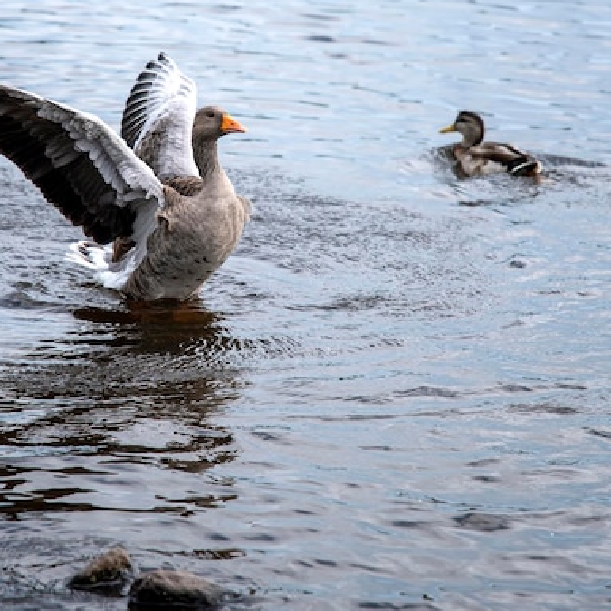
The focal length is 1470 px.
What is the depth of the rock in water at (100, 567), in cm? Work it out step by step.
Opposite edges: (74, 589), (121, 548)
Actual span ≈ 25.6 cm
Span in the image = √((121 - 74)² + (589 - 548)²) = 62 px
Distance = focal length · actual span / span in the image = 1470 · 25.6 / 62 = 607.0 cm
